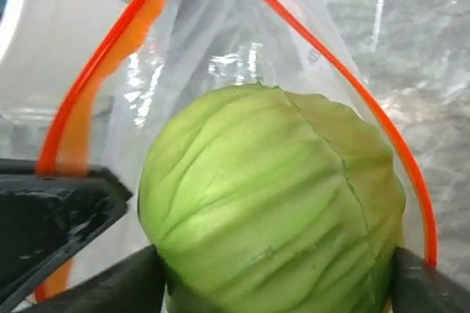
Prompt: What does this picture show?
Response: A round green cabbage is at a clear plastic bag with orange-red edging, with dark gripper parts visible around it.

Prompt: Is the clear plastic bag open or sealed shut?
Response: Open

